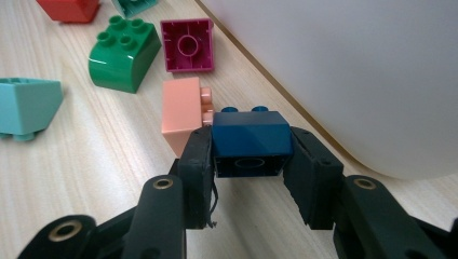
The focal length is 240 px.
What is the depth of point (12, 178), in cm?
13.4
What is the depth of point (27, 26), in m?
0.20
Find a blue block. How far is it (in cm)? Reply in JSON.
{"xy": [250, 134], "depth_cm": 8.7}
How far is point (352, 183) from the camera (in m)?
0.07
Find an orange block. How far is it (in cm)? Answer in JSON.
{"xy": [188, 110], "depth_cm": 11.4}
